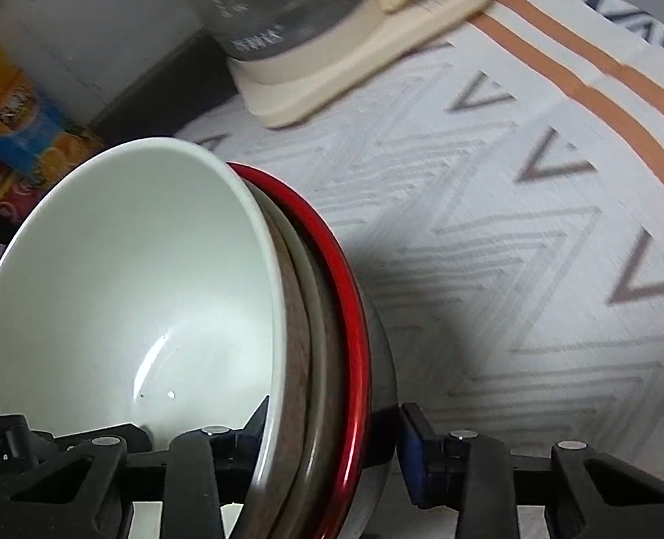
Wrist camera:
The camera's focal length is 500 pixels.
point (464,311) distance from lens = 24.4 cm
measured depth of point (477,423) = 21.5 cm
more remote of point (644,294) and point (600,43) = point (600,43)
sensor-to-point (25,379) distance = 16.2 cm
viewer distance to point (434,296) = 25.5 cm
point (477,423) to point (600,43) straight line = 26.5 cm
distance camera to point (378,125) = 33.8 cm
